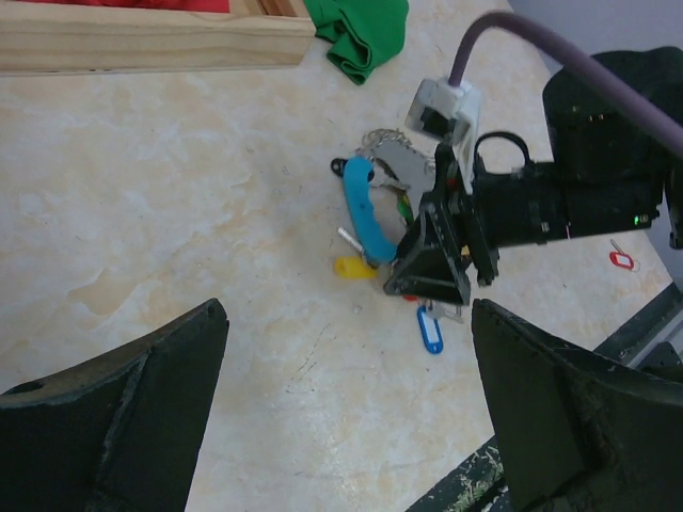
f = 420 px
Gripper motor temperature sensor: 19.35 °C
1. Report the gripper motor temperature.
The gripper motor temperature is 19.35 °C.
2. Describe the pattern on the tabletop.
Mottled, marble-like cream and tan
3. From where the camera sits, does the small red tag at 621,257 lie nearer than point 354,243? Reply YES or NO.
NO
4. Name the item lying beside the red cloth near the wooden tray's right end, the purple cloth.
The cloth there is green, not purple
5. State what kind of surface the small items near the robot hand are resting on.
They are resting on a pale, stone-look tabletop.
